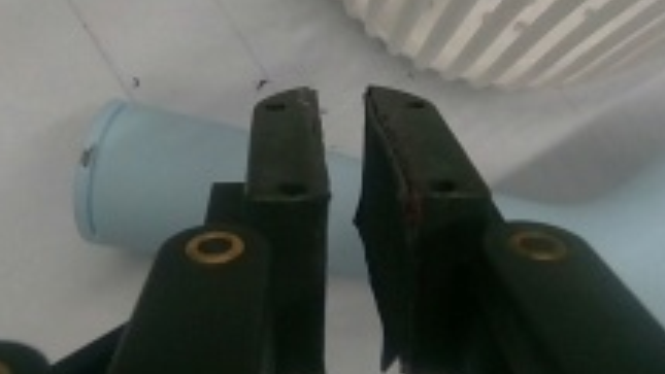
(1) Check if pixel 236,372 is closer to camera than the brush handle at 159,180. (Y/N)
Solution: Y
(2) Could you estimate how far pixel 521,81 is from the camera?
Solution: 15.1 centimetres
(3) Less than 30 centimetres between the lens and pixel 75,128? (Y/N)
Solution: Y
